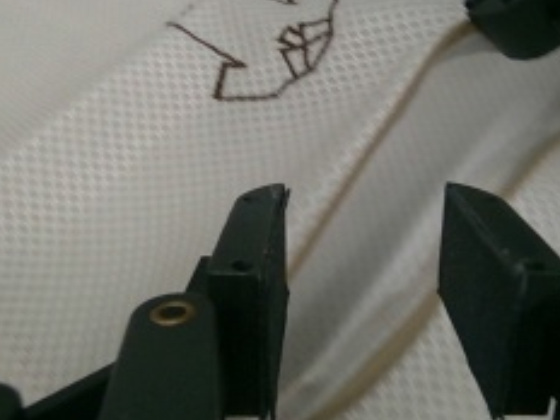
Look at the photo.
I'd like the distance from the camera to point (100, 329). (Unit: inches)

Relative to the camera, point (100, 329) sits at a depth of 6.1 inches.

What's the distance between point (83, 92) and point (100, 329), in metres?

The distance from point (83, 92) to point (100, 329) is 0.094 metres.

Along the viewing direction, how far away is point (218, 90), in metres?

From the viewpoint of this photo, point (218, 90) is 0.198 metres away.

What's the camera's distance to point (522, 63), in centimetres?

Point (522, 63) is at a depth of 18.0 centimetres.

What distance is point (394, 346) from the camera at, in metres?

The estimated depth of point (394, 346) from the camera is 0.138 metres.

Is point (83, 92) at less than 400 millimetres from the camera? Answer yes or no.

yes

